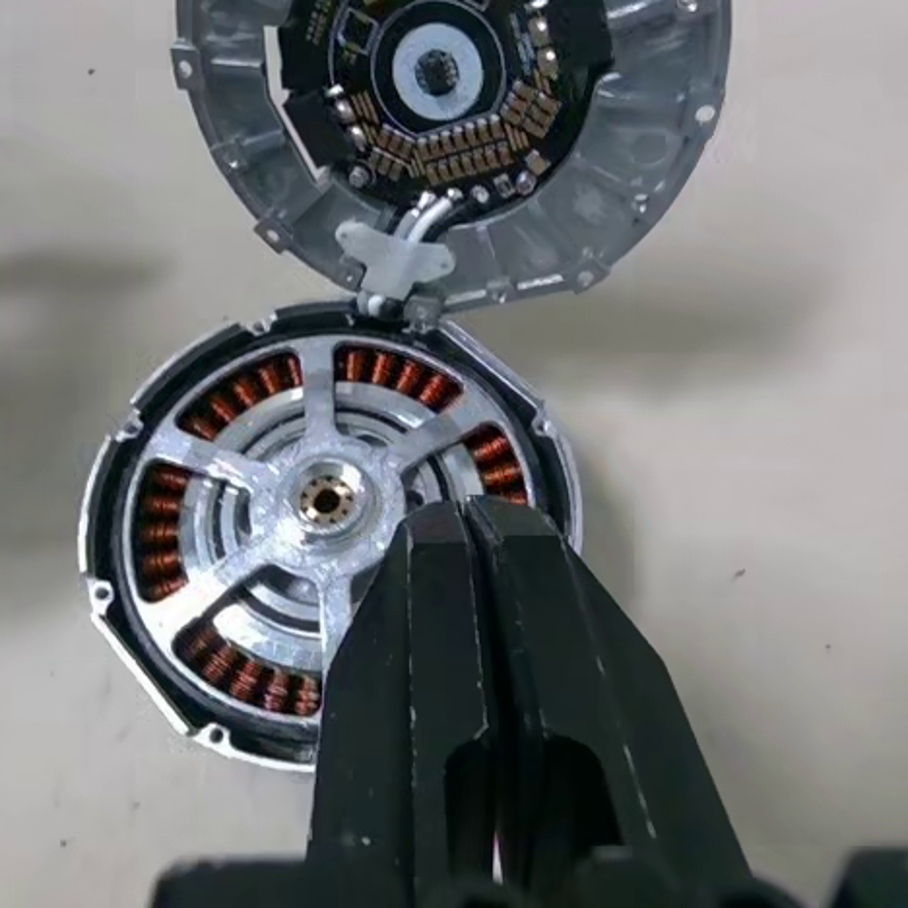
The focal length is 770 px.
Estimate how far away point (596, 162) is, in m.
0.128
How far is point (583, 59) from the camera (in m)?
0.121
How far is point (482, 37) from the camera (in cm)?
12.4
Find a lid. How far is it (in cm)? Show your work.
Location: (458, 142)
Edges: (212, 151), (701, 151)
Apparent span = 701 - 212 = 489 px
Physical span ≈ 8.5 cm
Distance from the camera = focal length * physical span / apparent span = 770 * 8.5 / 489 = 13.4 cm
